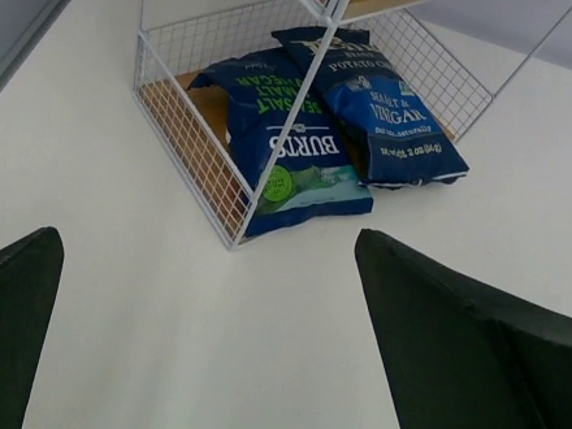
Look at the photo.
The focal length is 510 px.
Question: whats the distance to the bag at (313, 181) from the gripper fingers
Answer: 296 mm

